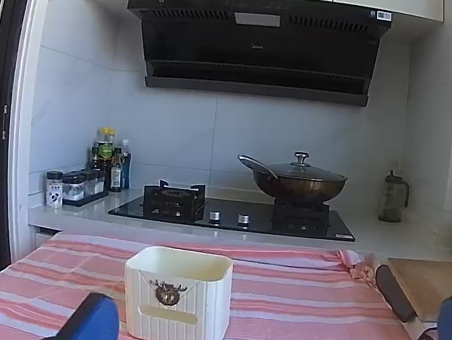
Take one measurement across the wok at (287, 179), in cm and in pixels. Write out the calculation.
Physical span ≈ 29.0 cm
Endpoints: (255, 181), (343, 176)
Span in the image = √((343 − 255)² + (181 − 176)²) = 88 px
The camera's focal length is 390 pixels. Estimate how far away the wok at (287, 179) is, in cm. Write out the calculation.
Depth = focal length × physical span ÷ span in the image = 390 × 29.0 ÷ 88 = 128.5 cm
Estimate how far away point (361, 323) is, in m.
0.69
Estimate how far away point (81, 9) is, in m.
1.17
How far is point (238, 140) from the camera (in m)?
1.58
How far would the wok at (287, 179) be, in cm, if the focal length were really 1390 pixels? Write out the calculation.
Depth = focal length × physical span ÷ span in the image = 1390 × 29.0 ÷ 88 = 458.1 cm
